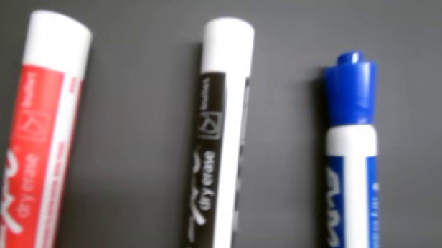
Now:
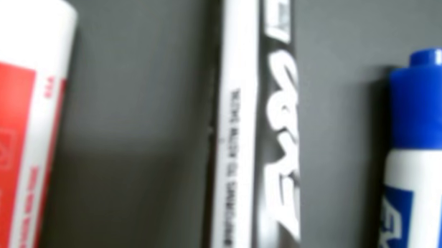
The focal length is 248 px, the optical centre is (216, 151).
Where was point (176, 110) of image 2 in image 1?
[165, 103]
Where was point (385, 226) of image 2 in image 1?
[328, 187]
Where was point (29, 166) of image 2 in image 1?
[58, 141]
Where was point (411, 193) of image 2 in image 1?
[342, 157]
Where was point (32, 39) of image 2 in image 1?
[62, 51]
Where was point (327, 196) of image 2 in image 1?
[285, 167]
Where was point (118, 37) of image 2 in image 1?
[121, 50]
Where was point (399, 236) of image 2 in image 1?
[338, 192]
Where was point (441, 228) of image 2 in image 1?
[368, 182]
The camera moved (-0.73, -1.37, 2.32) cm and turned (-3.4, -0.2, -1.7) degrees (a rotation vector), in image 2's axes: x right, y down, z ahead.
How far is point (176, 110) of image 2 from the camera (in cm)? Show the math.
Same point in image 1: (165, 103)
Lens distortion: small
With the camera's turn undone = (165, 103) rotated by (3.4, 0.2, 1.7) degrees = (167, 86)
Disparity in y = 86 − 110 = -24 px
Pixels from centre = 86 − 151 = -65 px
Depth = (focal length × move down − pixels from centre × move ahead) / disparity = (248 × (-1.37) − (-65) × 2.32) / (-24) = (-339.76 − (-150.8)) / (-24) = -188.96 / (-24) = 7.9 cm
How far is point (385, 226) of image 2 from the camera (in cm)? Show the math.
Same point in image 1: (328, 187)
Lens distortion: small
With the camera's turn undone = (328, 187) rotated by (3.4, 0.2, 1.7) degrees = (327, 175)
Disparity in x = 327 − 385 = -58 px
Pixels from centre = 327 − 216 = 111 px
Depth = (focal length × move right − pixels from centre × move ahead) / disparity = (248 × (-0.73) − 111 × 2.32) / (-58) = (-181.04 − 257.52) / (-58) = -438.56 / (-58) = 7.6 cm
